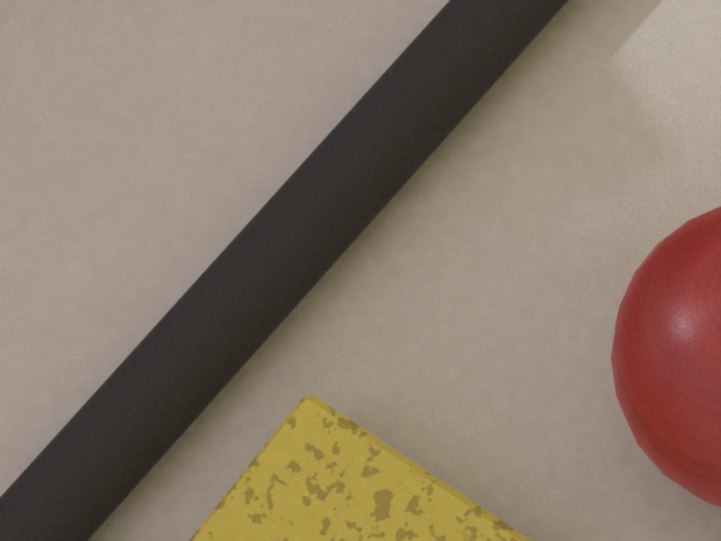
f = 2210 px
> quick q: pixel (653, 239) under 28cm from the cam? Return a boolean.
False
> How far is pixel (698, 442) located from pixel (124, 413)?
15.8cm.
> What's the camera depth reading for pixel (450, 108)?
60.6cm.
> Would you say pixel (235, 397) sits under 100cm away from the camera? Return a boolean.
True
